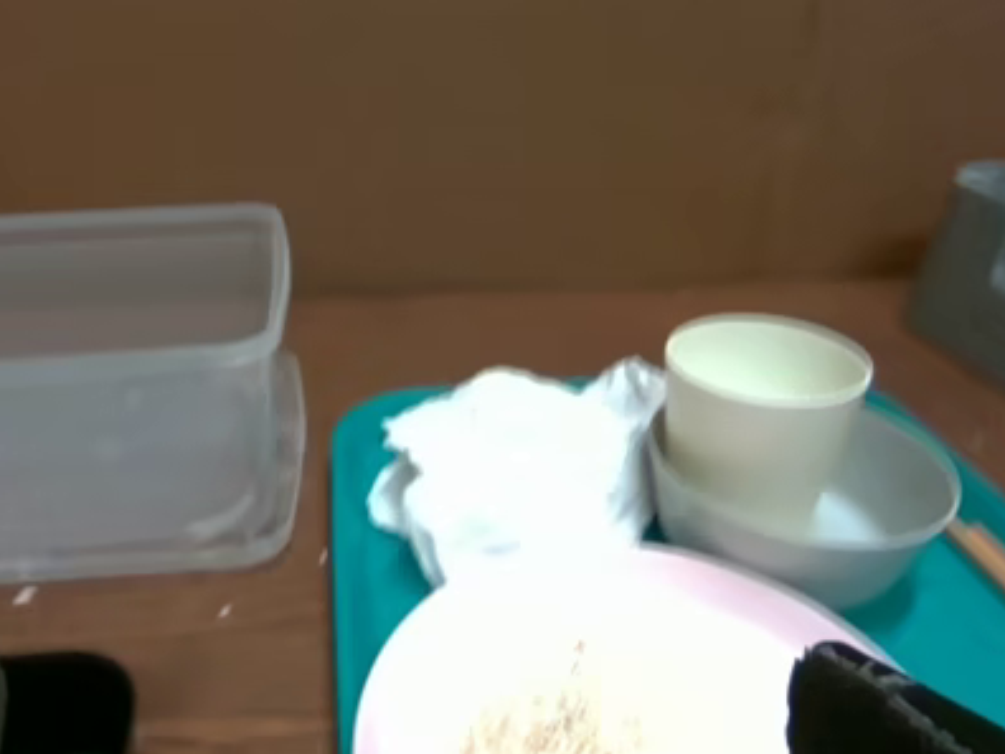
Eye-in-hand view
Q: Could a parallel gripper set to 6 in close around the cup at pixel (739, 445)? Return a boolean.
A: True
